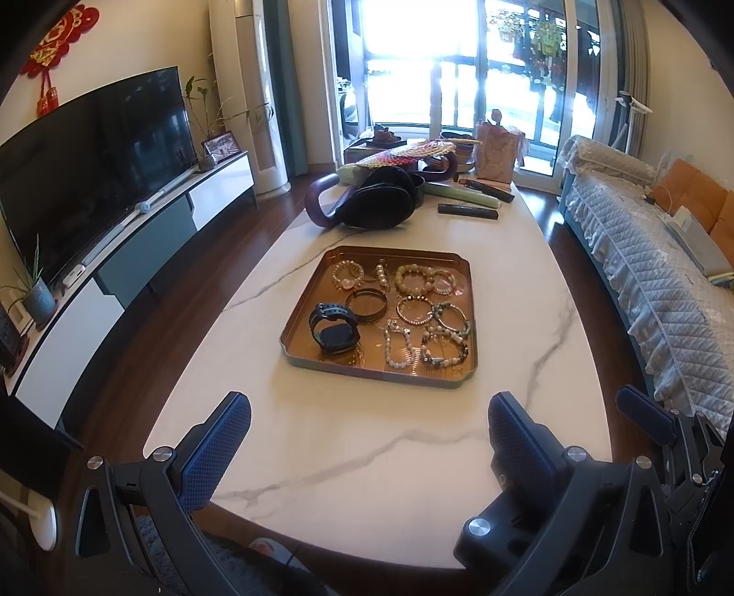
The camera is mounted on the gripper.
**Question:** Measuring horizontal pixel position from the image's left edge, is the remote farther from that edge than the purple handle?
**Answer:** yes

**Question:** Which way, left or right, would the remote travel in the picture if someone kicked it straight at the purple handle?
**Answer:** left

